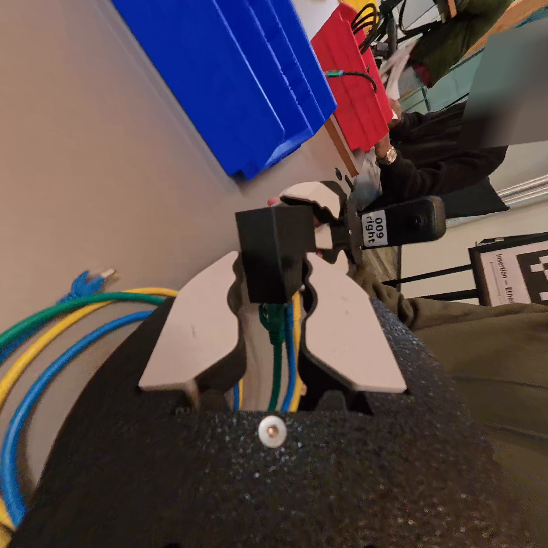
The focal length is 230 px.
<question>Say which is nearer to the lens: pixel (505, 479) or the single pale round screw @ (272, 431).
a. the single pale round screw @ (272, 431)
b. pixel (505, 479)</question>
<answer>a</answer>
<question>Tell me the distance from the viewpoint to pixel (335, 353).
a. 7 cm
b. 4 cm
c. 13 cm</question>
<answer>a</answer>
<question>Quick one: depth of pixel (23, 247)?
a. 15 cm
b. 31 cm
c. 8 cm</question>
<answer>a</answer>
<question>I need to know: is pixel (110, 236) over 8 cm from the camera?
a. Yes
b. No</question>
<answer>a</answer>
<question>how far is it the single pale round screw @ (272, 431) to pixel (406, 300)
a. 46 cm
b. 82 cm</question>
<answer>a</answer>
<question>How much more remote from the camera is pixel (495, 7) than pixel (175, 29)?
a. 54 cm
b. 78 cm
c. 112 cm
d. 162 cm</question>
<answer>d</answer>
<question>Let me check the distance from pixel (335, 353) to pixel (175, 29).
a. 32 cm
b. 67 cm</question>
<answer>a</answer>
